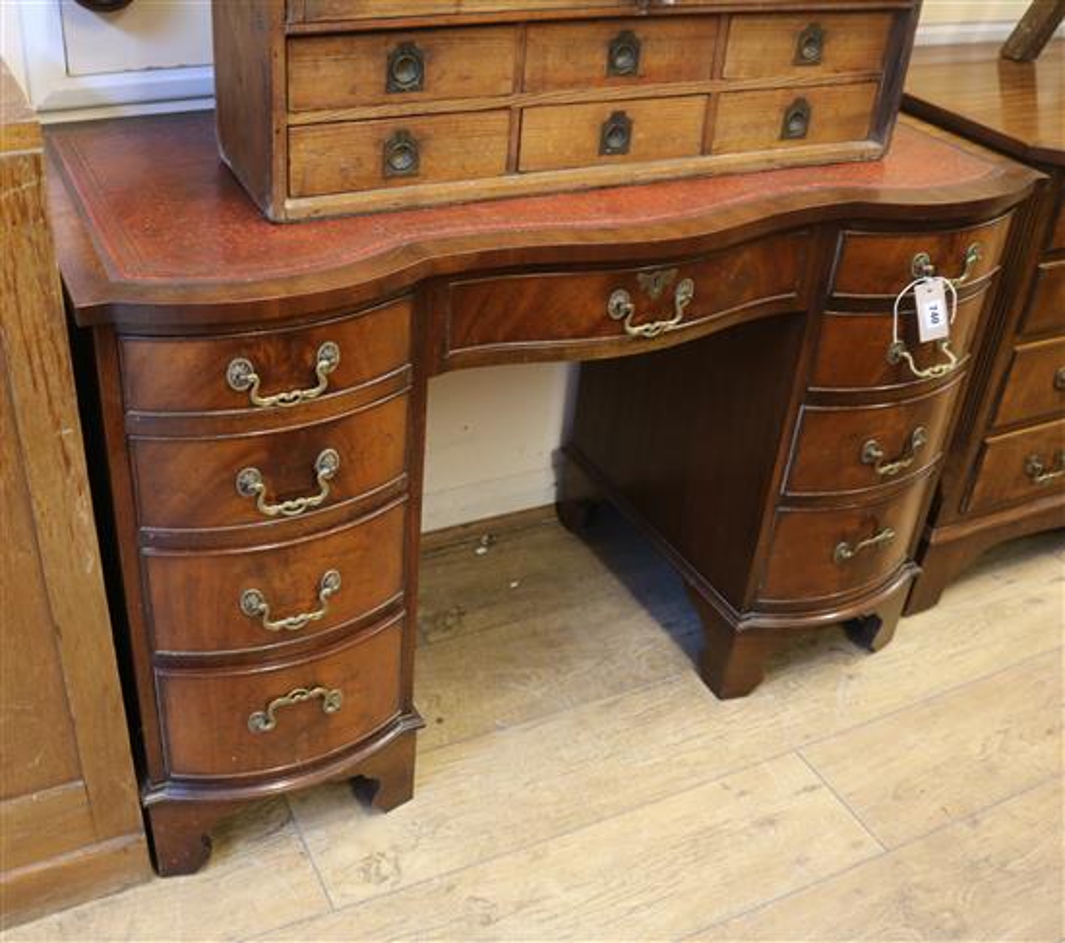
Input: The brass drawer pull seen at (x=293, y=397) or the white paper tag, which one's closer?
A. the brass drawer pull B. the white paper tag
Output: A
Input: How big is the white paper tag along its longest side?
A. 8 cm B. 12 cm
Output: A
Input: Sanity check: how long is the serpentine desk seen at (x=428, y=293) really?
A. 108 cm B. 336 cm C. 190 cm
Output: A
Input: How wide is the white paper tag from the gripper's point of view?
A. 8 cm B. 4 cm
Output: B
Input: Length of the mahogany drawer front seen at (x=595, y=291) (longest side)?
A. 19 cm B. 9 cm C. 42 cm D. 92 cm
Output: C
Input: For this image, determine the depth of the serpentine desk seen at (x=428, y=293).
A. 131 cm B. 204 cm C. 318 cm D. 84 cm
Output: B
Input: In the real world, how long is the brass drawer pull seen at (x=293, y=397)?
A. 24 cm B. 11 cm
Output: B
